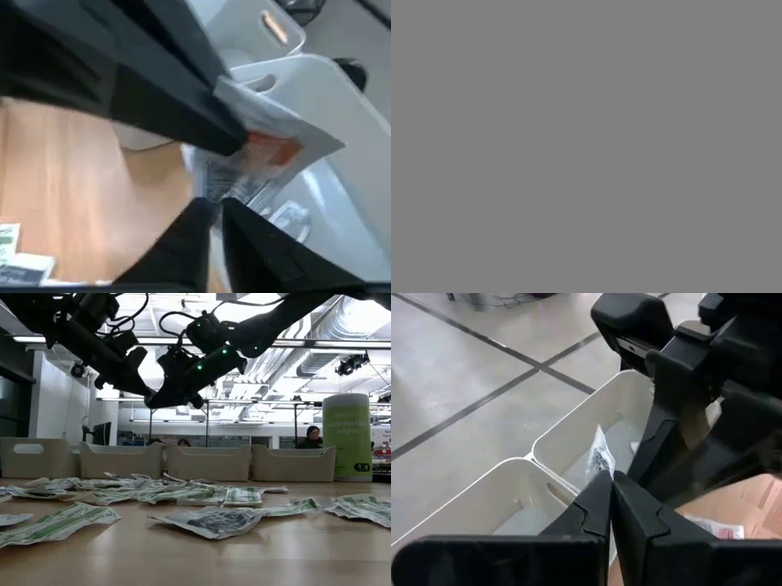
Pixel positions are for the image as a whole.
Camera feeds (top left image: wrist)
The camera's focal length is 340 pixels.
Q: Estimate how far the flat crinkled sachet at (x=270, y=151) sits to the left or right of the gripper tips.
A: 0.5 in right.
